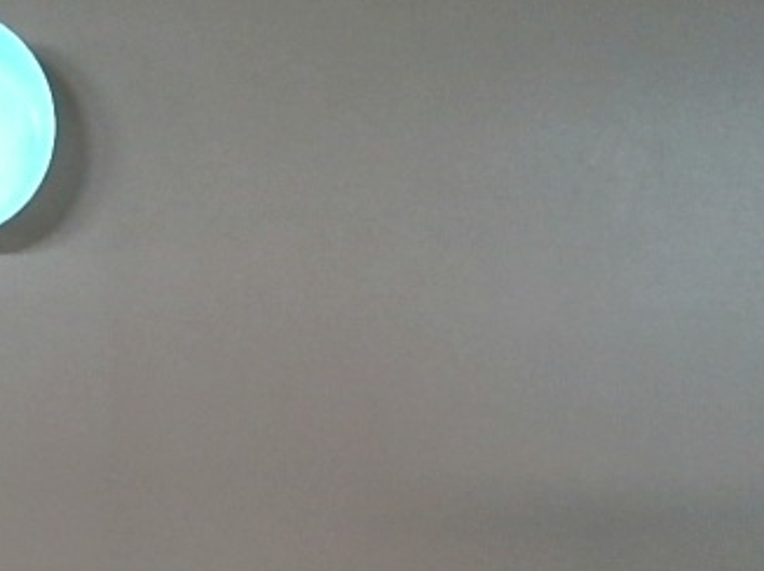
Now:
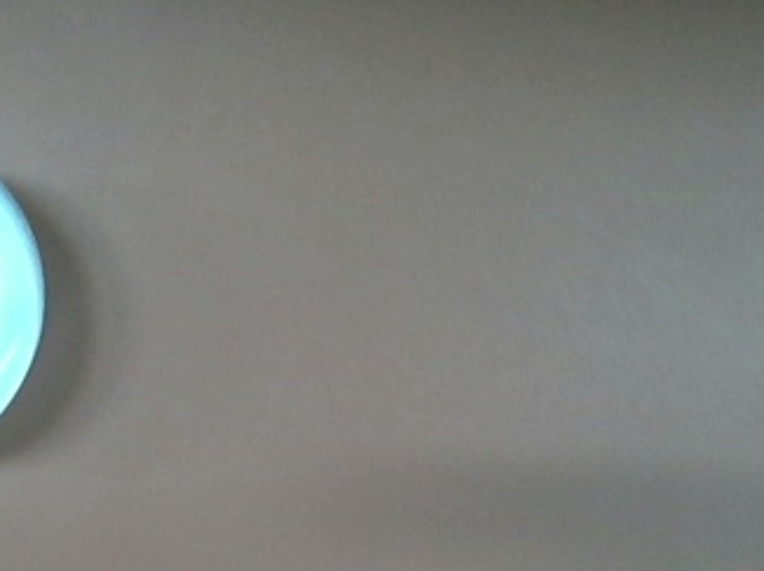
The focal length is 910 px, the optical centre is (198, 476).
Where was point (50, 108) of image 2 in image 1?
out of view
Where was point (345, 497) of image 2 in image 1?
[271, 262]
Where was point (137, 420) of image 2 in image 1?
[123, 214]
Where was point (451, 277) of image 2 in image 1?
[335, 102]
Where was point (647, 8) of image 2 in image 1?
out of view
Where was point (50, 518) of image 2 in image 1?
[65, 289]
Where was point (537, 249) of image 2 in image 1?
[394, 79]
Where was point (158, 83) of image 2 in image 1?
out of view
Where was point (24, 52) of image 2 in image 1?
out of view
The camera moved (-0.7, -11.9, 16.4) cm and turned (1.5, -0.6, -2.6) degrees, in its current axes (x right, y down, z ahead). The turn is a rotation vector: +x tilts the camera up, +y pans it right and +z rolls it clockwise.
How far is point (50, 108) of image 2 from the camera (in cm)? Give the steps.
Match in image 1: out of view, so can't triangulate
Depth ≈ 35.6 cm
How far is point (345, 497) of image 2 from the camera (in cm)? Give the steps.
Match in image 1: (271, 262)
Lens distortion: small
With the camera's turn undone = (271, 262) rotated by (-1.5, 0.6, 2.6) degrees = (289, 291)
Shift in y = 291 − 497 = -206 px
Pixels from centre = 291 − 476 = -185 px
Depth = (focal length × move down − pixels from centre × move ahead) ÷ shift = (910 × (-11.9) − (-185) × 16.4) ÷ (-206) = (-10829 − (-3034)) ÷ (-206) = -7795 ÷ (-206) = 37.8 cm
